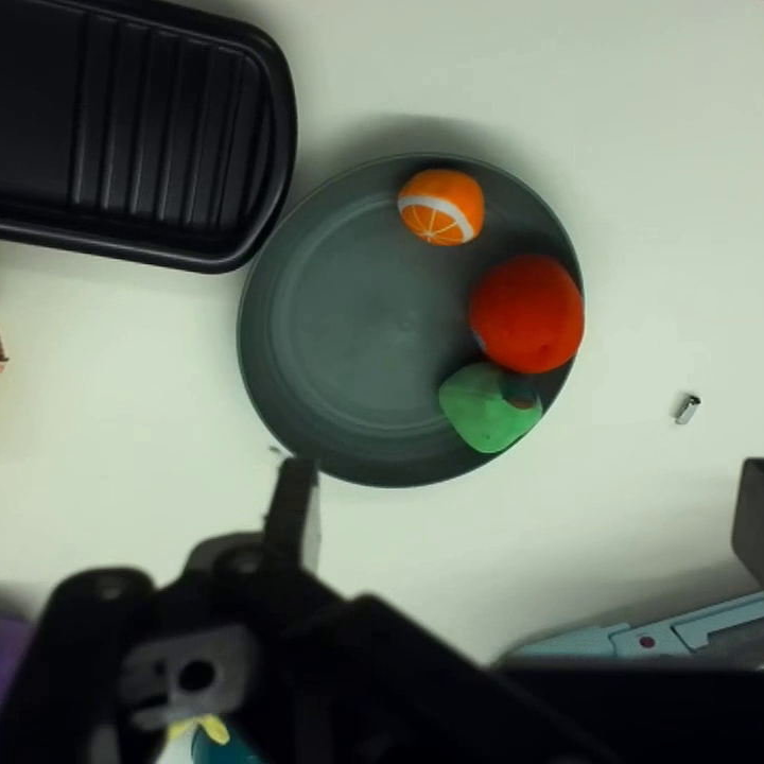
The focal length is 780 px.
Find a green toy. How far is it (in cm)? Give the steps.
Location: (482, 407)
Opposite edges: (454, 373), (520, 439)
Apparent size = √((520 − 454)² + (439 − 373)²) = 93 px
Real size ≈ 6.7 cm
Depth = focal length × real size ÷ apparent size = 780 × 6.7 ÷ 93 = 56.2 cm
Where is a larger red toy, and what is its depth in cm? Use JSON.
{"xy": [526, 312], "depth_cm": 51.0}
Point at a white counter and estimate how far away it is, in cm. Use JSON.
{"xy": [137, 455], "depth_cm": 57.9}
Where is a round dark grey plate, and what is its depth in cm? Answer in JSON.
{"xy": [349, 318], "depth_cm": 55.8}
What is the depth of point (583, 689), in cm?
9.1
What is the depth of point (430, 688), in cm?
8.3
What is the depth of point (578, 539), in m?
0.698
